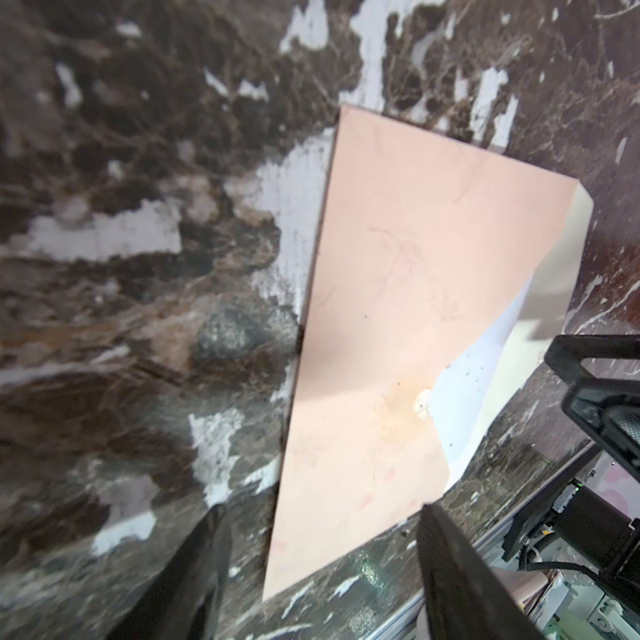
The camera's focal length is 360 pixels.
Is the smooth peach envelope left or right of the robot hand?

Right.

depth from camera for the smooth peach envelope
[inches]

~5 inches.

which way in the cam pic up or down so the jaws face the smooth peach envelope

Up.

